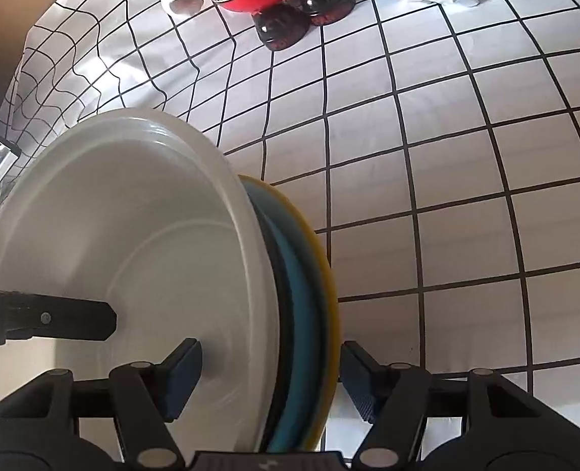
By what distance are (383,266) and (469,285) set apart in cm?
4.4

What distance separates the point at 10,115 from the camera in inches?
16.95

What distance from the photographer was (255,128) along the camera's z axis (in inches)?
10.66

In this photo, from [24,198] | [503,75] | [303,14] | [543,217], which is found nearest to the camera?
[24,198]

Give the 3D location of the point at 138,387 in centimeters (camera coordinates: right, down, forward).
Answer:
(-3.6, 3.6, 8.0)

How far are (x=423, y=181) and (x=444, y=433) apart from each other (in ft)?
0.392

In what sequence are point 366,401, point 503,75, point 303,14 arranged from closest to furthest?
1. point 366,401
2. point 503,75
3. point 303,14

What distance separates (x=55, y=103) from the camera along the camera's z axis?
422 millimetres

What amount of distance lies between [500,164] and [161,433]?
0.583 ft

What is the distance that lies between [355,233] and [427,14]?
0.170 m

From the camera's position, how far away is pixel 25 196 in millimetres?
121

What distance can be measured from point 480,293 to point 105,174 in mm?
161

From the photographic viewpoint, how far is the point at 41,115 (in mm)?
439

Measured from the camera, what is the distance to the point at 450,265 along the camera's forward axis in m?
0.161

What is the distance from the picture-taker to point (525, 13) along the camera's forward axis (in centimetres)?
17.6

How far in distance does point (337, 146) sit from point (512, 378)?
15.9cm

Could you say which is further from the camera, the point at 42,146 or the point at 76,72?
the point at 42,146

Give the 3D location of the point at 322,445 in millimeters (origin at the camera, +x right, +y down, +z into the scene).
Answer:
(17, 100, 161)

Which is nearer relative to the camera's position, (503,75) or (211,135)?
(503,75)

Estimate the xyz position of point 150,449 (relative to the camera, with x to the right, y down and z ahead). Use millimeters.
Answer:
(-24, 36, 54)

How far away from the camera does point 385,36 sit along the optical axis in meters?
0.234

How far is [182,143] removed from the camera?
0.302 ft

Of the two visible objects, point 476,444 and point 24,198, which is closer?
point 476,444
